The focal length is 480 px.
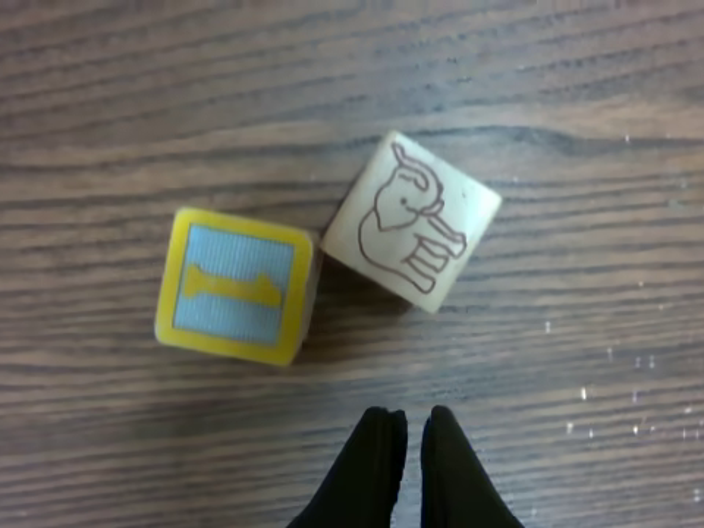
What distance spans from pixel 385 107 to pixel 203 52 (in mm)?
51

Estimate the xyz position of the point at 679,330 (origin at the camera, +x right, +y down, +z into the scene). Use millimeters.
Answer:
(97, 20, 131)

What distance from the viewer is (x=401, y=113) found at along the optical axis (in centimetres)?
13.1

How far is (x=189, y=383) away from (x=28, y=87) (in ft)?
0.29

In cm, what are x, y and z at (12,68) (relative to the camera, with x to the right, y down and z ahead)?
(-8.9, -5.2, 13.4)

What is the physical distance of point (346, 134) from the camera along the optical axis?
0.13m

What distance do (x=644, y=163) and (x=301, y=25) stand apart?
104mm

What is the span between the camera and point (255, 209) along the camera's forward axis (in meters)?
0.13

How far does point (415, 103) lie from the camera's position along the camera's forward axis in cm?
13.1

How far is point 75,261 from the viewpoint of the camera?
0.14m

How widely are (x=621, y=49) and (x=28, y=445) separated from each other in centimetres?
19.8

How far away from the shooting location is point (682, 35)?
12.7cm

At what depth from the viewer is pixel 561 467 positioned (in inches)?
5.28

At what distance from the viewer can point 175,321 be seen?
0.10 m

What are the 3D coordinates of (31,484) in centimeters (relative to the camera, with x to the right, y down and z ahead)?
(-8.7, 6.0, 13.8)

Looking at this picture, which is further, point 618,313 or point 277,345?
point 618,313

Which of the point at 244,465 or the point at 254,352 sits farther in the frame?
the point at 244,465

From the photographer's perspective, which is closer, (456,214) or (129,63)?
(456,214)

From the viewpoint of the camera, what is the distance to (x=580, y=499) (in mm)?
134

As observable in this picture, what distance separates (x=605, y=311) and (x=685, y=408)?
0.129 feet

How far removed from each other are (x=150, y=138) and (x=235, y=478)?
96 millimetres
